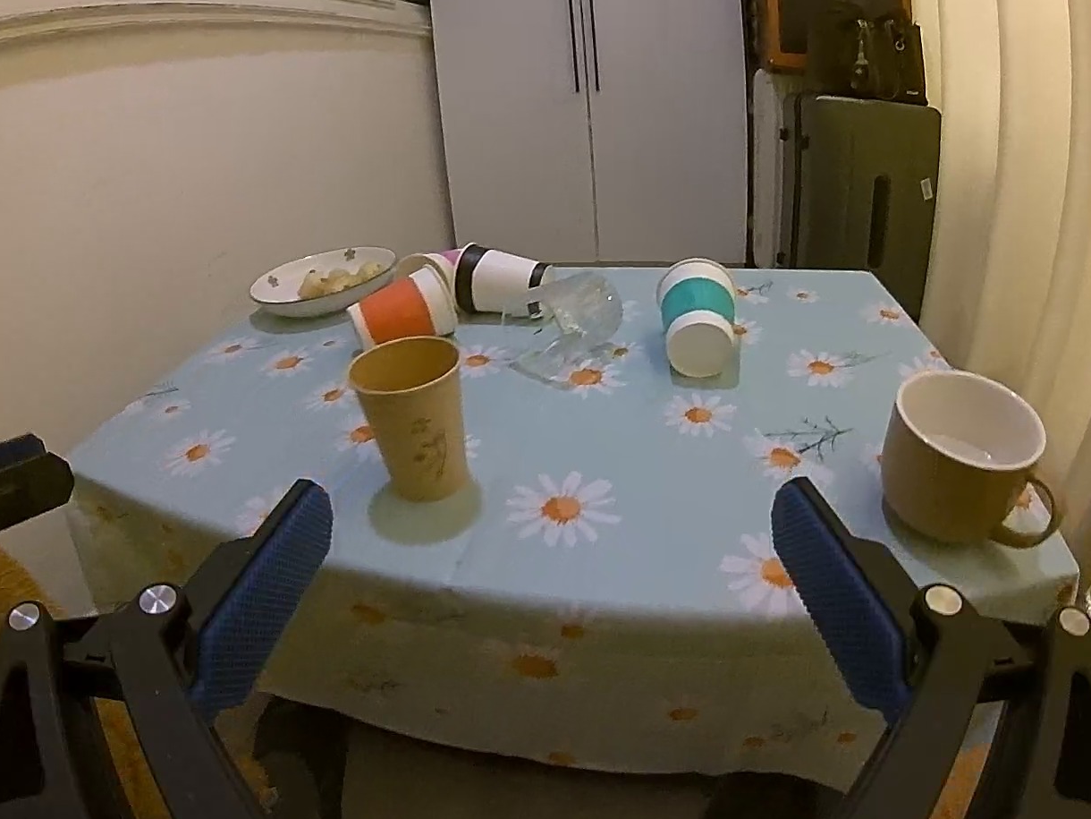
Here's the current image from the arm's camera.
### If you spun the picture half a turn, which of the orange cup seen at (418, 303) or the tan paper cup seen at (418, 453) would sit lower in the frame?
the orange cup

### Cutting a taut straight cable from the camera to each object, which object, the tan paper cup seen at (418, 453) or the orange cup seen at (418, 303), gets the longer cable?
the orange cup

### If a flash went off at the camera, which object would its light reach first, the orange cup seen at (418, 303) or the tan paper cup seen at (418, 453)?
the tan paper cup

